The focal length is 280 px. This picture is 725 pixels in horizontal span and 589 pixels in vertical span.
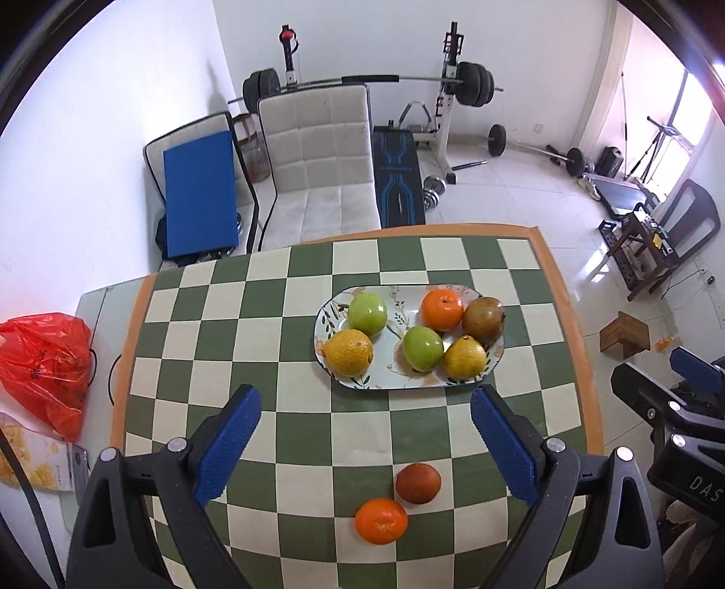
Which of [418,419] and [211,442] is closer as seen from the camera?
[211,442]

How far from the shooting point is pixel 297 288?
1.517ft

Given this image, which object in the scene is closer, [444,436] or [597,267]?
[444,436]

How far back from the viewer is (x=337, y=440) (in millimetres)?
345

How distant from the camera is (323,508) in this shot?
29.9 cm

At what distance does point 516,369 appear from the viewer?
0.380 metres

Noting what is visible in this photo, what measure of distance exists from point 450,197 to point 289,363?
1.601 m

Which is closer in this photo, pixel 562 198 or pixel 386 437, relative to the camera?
pixel 386 437

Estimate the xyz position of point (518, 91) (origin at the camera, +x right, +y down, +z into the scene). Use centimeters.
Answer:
(125.4, -176.2, 148.2)

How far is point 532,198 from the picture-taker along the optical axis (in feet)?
5.422

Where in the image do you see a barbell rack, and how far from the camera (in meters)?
(449, 91), 1.329 meters

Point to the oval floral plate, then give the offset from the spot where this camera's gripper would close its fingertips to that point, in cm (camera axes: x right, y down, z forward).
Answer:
(410, 384), offset (6.2, 6.7, 22.7)

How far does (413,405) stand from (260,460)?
233 mm

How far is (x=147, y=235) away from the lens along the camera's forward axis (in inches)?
32.89

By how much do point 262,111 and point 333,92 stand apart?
0.848 ft

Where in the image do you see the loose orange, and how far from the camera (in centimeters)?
(382, 520), 25.3 centimeters

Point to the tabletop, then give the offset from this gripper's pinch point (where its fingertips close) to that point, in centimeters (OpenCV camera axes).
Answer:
(308,435), offset (-7.6, 14.1, 21.9)

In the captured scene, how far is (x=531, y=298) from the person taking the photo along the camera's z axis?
436 millimetres

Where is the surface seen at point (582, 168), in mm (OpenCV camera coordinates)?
(1971, -1257, 1690)

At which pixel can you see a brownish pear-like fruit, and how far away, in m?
(484, 318), 0.350 m

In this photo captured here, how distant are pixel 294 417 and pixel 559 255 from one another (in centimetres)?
174.1

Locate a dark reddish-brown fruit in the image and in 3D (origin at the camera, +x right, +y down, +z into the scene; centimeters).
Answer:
(418, 483), at (6.3, 20.4, 27.3)

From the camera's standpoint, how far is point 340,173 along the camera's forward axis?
1.006 metres
